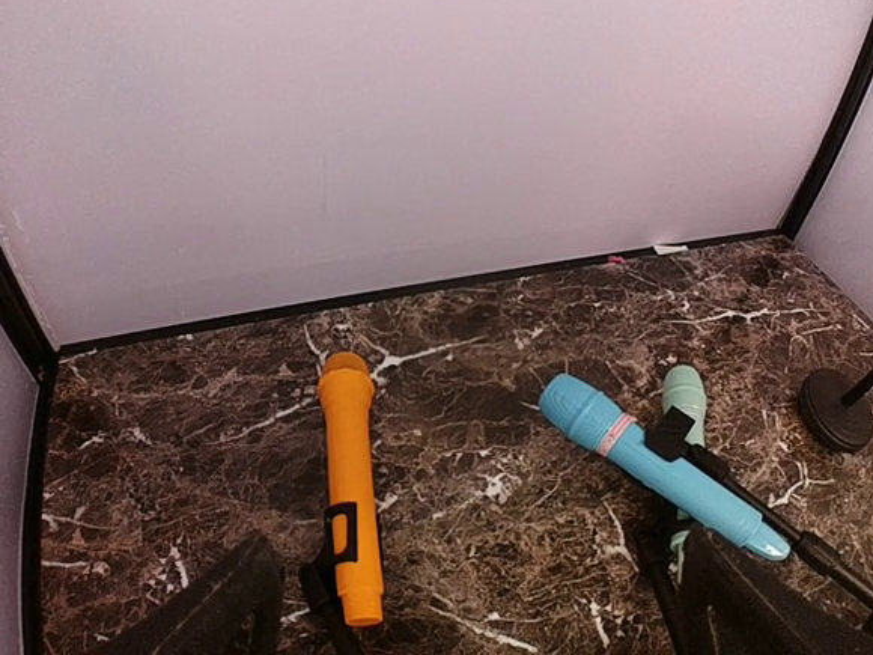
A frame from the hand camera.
If I put my fingers on the right side of the orange microphone at (346,390), from the camera's view, are they between the orange microphone at (346,390) and the mint-green microphone at (684,392)?
yes
After trading the spots of the orange microphone at (346,390) and the mint-green microphone at (684,392), which way would the orange microphone at (346,390) have moved in the picture, right or left?
right
